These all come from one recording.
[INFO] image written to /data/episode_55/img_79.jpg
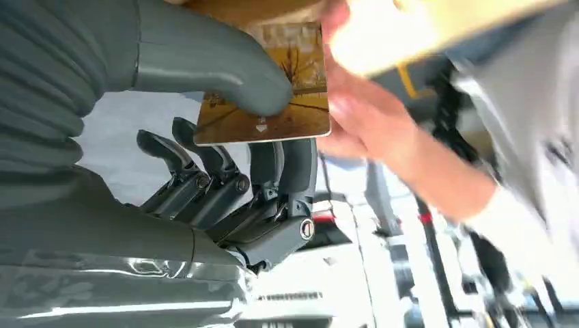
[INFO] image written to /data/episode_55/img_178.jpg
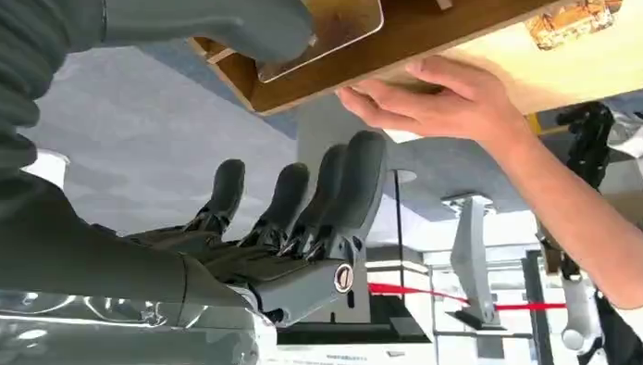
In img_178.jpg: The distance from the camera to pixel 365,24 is 0.12 m.
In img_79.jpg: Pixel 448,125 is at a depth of 1.89 m.
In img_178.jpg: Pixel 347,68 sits 0.15 m from the camera.
